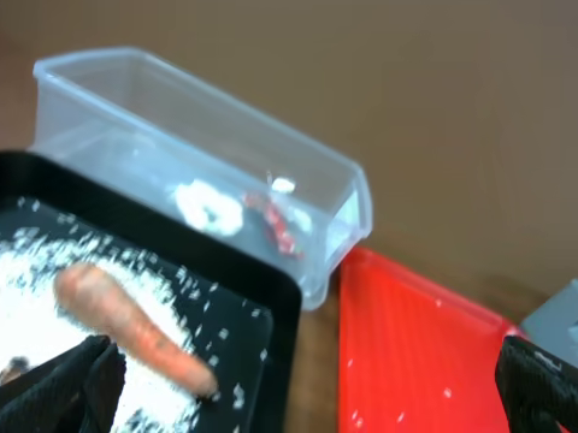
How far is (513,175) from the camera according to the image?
57.7 cm

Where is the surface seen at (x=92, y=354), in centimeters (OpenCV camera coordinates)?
(-4.2, 3.0, 8.6)

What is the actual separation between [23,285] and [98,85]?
0.777 feet

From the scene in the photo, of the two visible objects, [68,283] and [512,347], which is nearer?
[512,347]

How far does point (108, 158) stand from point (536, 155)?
56.8cm

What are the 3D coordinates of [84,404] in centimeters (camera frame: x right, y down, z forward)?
(-4.3, 4.0, 8.4)

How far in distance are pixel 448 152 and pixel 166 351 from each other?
488 millimetres

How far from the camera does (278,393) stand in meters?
0.259

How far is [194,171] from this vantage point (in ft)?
1.070

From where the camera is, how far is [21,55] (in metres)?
0.555

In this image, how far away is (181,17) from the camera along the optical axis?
0.543m

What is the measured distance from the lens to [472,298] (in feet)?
1.896

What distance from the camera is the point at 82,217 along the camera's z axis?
0.344 metres

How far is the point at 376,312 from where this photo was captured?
0.432 meters

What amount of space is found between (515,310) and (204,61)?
24.41 inches

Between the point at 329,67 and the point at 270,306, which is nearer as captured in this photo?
the point at 270,306

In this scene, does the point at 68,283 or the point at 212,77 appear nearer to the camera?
the point at 68,283

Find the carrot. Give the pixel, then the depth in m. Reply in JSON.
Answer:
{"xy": [135, 331], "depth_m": 0.253}
